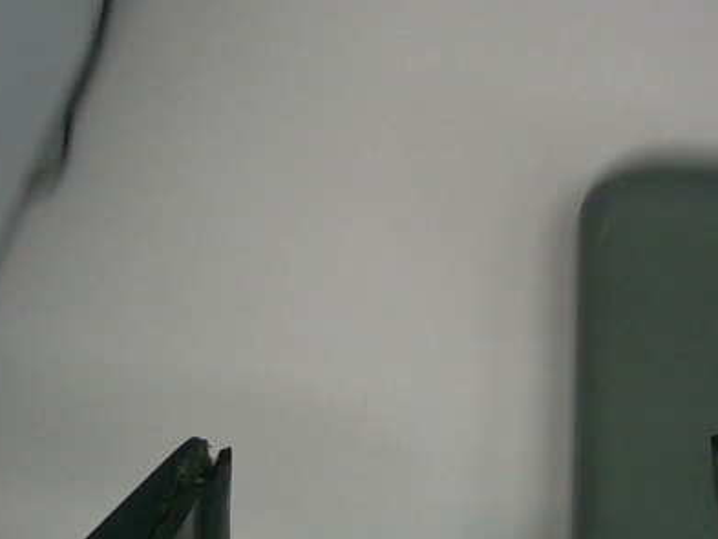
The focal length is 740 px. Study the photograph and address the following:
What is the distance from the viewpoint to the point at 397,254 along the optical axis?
27.4 cm

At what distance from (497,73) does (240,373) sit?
0.561 feet

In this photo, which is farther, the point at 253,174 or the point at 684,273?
the point at 253,174

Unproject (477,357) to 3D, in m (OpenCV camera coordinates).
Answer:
(0.041, 0.030, 0.248)

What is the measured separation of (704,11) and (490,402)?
217 mm

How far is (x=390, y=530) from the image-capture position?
0.725ft

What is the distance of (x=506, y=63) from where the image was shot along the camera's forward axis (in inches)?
12.74

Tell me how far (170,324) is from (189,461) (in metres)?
0.18

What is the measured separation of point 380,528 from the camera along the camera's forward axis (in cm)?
22.1

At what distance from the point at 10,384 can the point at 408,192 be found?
6.32 inches

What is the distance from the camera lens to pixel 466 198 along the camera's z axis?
0.28m

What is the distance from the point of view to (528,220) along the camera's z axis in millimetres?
276

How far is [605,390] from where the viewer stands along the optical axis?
23.3 centimetres

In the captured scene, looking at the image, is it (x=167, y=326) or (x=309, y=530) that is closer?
(x=309, y=530)

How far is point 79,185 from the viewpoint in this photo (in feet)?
1.01

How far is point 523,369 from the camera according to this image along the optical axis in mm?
244

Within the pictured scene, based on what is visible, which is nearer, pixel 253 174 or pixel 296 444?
pixel 296 444

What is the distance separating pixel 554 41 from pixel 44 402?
25.6 cm

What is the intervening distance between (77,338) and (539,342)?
0.17 m

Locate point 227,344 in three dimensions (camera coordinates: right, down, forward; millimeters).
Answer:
(-46, 27, 263)

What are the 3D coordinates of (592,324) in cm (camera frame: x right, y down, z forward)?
(8.0, 1.9, 24.6)
